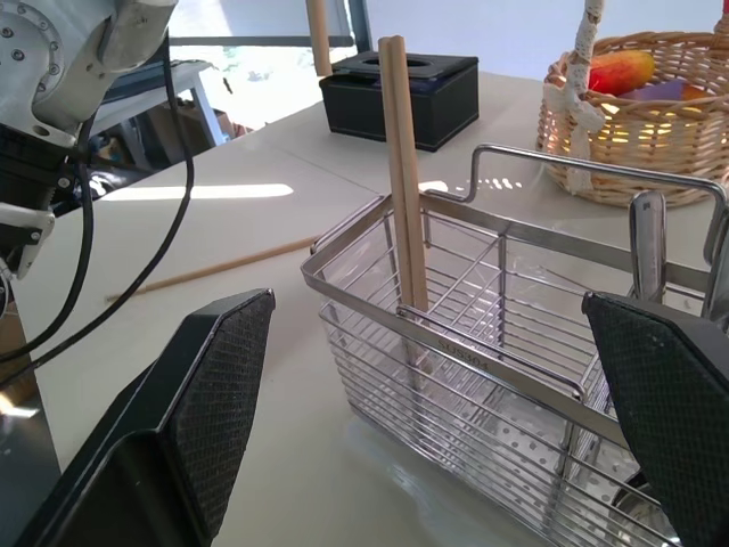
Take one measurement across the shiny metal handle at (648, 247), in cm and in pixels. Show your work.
Real size ≈ 1.4 cm
Edges: (630, 247), (665, 247)
Apparent size = 665 - 630 = 35 px
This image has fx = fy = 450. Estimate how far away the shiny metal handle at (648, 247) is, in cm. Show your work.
Depth = focal length × real size / apparent size = 450 × 1.4 / 35 = 18.0 cm
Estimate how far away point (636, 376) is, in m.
0.082
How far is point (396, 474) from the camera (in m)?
0.277
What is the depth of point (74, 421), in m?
0.347
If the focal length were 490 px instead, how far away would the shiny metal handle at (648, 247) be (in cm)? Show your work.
Depth = focal length × real size / apparent size = 490 × 1.4 / 35 = 19.6 cm
